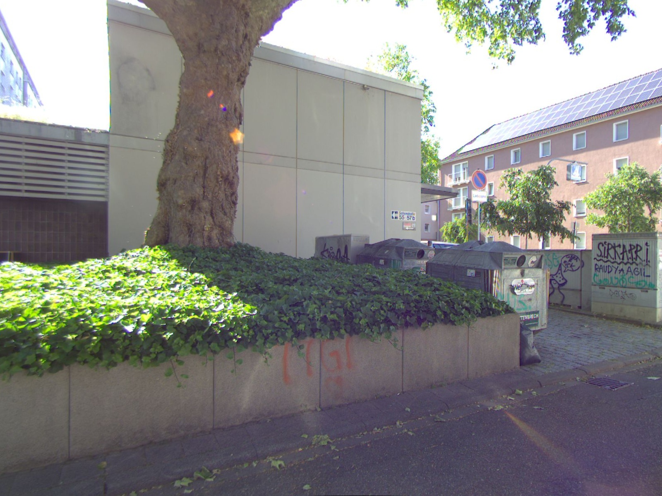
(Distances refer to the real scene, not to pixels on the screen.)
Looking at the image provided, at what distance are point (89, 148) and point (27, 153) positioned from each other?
1866 mm

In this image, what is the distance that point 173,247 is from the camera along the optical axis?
6453 mm

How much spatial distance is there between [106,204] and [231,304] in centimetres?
831

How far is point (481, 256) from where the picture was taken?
19.9ft

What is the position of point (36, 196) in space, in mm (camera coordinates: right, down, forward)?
(-7202, -1206, 10569)

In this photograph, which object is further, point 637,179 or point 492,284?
point 637,179

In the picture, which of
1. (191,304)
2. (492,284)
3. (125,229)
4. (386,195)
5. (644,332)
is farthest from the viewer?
(386,195)

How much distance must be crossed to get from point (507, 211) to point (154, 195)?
49.2 ft

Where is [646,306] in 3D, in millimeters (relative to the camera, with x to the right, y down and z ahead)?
(6862, 1226, 8384)

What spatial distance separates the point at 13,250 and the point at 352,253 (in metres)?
8.26

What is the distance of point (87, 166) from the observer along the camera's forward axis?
11618mm

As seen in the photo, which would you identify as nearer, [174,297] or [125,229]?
[174,297]

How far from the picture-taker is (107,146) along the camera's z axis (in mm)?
10585

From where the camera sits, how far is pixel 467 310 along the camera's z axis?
193 inches

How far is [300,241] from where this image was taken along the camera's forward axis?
12927mm

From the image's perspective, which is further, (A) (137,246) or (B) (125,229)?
(B) (125,229)

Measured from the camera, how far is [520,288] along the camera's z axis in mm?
6165

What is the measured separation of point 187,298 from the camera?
3.78 metres

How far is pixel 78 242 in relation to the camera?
11127 millimetres

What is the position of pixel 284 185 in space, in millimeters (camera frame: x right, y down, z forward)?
(-1404, -1845, 12667)

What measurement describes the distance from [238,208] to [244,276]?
290 inches

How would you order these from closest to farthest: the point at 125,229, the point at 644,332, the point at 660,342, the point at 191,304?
the point at 191,304 < the point at 660,342 < the point at 644,332 < the point at 125,229

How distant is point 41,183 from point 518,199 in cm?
1603
